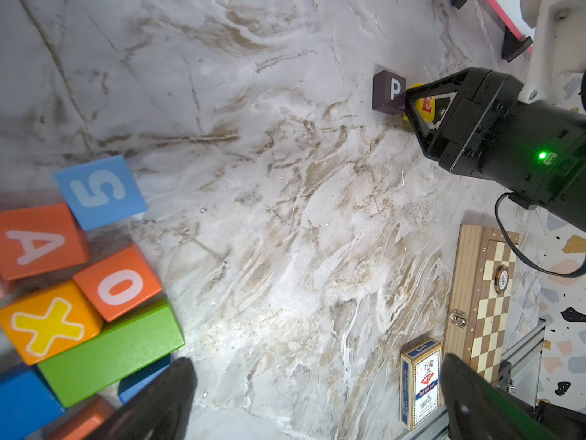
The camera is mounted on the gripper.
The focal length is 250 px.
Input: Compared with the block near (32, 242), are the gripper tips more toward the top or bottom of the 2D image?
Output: bottom
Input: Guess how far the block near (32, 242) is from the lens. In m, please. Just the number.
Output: 0.117
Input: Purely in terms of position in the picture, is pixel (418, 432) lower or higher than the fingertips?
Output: lower
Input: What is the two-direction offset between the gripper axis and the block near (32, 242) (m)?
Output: 0.135 to the left / 0.030 up
